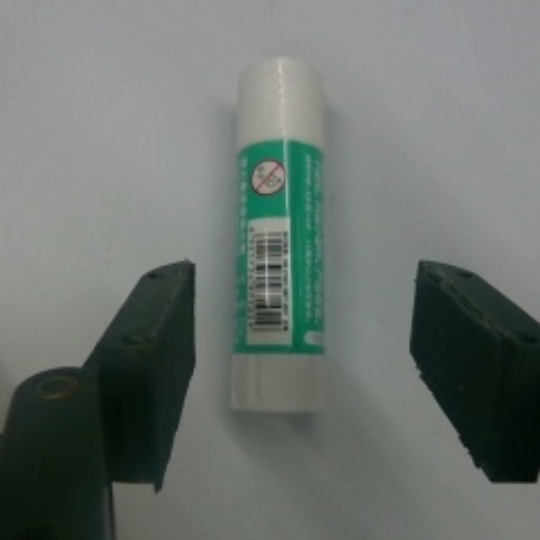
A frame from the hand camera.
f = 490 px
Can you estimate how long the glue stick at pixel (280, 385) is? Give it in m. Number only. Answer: 0.093
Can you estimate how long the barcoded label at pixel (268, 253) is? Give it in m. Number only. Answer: 0.031
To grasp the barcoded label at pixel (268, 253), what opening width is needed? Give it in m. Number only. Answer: 0.010
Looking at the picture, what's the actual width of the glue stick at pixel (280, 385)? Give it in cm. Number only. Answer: 2.2
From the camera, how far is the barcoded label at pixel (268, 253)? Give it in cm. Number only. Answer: 12.4
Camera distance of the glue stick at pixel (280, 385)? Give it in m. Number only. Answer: 0.118
